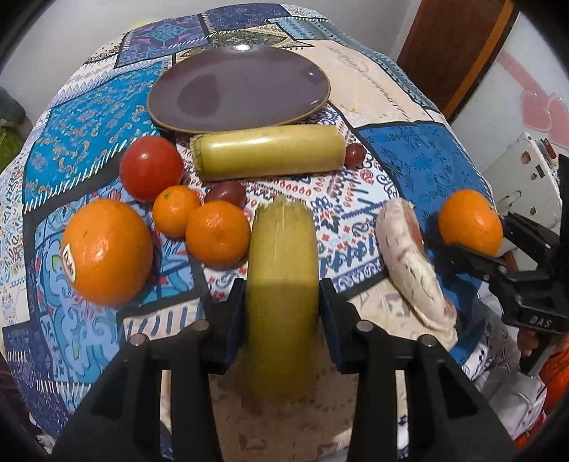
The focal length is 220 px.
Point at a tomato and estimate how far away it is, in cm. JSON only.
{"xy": [151, 167], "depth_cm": 11.7}
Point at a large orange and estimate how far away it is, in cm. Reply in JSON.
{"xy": [107, 251], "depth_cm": 8.5}
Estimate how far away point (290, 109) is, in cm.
17.9
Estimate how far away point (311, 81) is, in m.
0.205
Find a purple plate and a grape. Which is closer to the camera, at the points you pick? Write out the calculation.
Purple plate: pixel (238, 92), depth ≈ 19.4 cm
Grape: pixel (226, 192), depth ≈ 13.3 cm
Depths: 13.3 < 19.4
Answer: grape
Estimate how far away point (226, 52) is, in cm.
21.3
